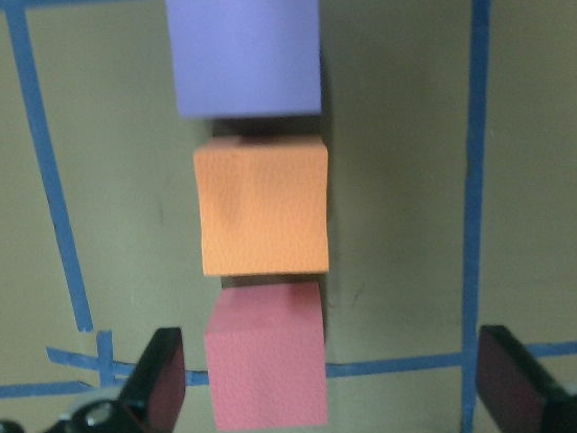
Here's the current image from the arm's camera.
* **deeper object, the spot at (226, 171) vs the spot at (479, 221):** The spot at (479, 221)
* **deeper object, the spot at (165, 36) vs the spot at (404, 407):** The spot at (404, 407)
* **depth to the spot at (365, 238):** 31 cm
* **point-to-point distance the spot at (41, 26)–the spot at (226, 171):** 14 cm
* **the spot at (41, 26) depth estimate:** 28 cm
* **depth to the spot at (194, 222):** 31 cm
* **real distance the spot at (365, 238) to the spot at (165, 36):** 17 cm
